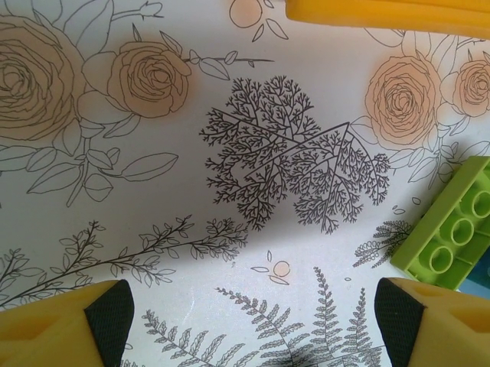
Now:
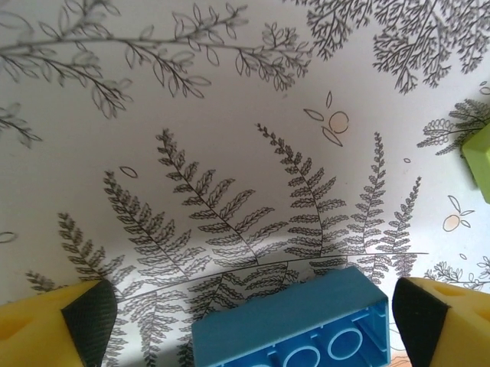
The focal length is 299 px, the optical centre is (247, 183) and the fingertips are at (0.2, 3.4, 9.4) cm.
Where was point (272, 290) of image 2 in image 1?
out of view
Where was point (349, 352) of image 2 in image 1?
out of view
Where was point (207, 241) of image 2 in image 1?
out of view
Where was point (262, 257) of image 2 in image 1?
out of view
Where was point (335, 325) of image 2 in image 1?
out of view
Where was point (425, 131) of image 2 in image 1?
[356, 254]
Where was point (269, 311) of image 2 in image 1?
out of view
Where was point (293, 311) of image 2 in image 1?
out of view
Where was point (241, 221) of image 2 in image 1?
[220, 359]
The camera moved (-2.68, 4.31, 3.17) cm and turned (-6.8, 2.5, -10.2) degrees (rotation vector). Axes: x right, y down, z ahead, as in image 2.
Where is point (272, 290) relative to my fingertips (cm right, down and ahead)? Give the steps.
Match in image 1: out of view, so can't triangulate
Depth by eye ≈ 11.3 cm
Right of the camera = (x − centre x) × depth ÷ focal length = (272 − 247) × 11.3 ÷ 299 = 0.9 cm
Down from the camera = (y − centre y) × depth ÷ focal length = (290 − 183) × 11.3 ÷ 299 = 4.0 cm
From the fingertips = (right, down, depth) − fingertips = (0.9, 4.0, 11.3) − (0.2, 3.4, 9.4) = (0.7, 0.6, 1.9) cm
Between the fingers? maybe
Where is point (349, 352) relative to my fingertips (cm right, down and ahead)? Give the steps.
Match in image 1: out of view, so can't triangulate
Depth by eye ≈ 10.5 cm
Right of the camera = (x − centre x) × depth ÷ focal length = (349 − 247) × 10.5 ÷ 299 = 3.6 cm
Down from the camera = (y − centre y) × depth ÷ focal length = (352 − 183) × 10.5 ÷ 299 = 5.9 cm
From the fingertips = (right, down, depth) − fingertips = (3.6, 5.9, 10.5) − (0.2, 3.4, 9.4) = (3.4, 2.5, 1.1) cm
Between the fingers? no
